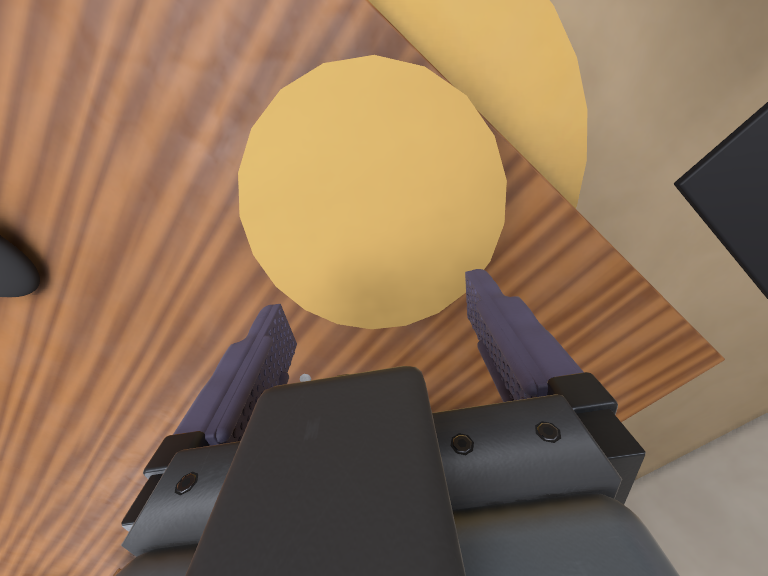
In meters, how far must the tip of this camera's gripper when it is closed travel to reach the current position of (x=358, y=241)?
0.06

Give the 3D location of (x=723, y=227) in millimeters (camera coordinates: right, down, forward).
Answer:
(298, -53, 261)

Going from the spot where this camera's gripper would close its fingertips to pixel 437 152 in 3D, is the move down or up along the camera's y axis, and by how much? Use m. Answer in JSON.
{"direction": "up", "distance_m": 0.091}

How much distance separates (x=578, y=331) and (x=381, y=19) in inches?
12.49

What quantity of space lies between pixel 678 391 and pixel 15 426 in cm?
213.0

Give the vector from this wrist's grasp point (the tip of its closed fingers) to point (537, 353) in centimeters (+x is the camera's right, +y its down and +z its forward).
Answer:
(5.2, 0.9, -6.6)

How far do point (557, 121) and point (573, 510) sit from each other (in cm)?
27.0

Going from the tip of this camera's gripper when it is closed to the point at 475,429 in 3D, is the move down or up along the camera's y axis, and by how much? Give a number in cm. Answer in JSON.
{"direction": "down", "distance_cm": 1.9}

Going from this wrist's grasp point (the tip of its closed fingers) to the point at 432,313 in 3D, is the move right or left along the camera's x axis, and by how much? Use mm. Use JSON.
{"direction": "right", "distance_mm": 42}

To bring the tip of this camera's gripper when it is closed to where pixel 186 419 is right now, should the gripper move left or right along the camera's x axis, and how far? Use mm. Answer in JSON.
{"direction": "left", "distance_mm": 59}

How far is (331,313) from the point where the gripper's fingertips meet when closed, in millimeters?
84

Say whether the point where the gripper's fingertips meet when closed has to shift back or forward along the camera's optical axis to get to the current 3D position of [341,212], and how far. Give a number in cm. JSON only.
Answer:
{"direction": "forward", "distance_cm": 3.2}

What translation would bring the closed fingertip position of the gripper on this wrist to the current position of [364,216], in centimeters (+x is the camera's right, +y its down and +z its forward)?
(-0.8, -5.7, 3.3)

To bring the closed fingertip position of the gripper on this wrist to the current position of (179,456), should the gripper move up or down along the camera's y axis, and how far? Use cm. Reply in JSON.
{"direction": "down", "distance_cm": 2.9}

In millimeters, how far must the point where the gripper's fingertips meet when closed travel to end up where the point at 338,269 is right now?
62

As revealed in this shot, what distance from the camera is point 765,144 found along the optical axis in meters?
0.23

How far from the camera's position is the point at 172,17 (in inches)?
7.57

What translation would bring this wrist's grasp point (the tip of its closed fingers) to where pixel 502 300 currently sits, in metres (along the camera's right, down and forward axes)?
(0.052, -0.006, -0.038)

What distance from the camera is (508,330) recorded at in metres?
0.10

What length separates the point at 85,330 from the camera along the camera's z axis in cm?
30.5
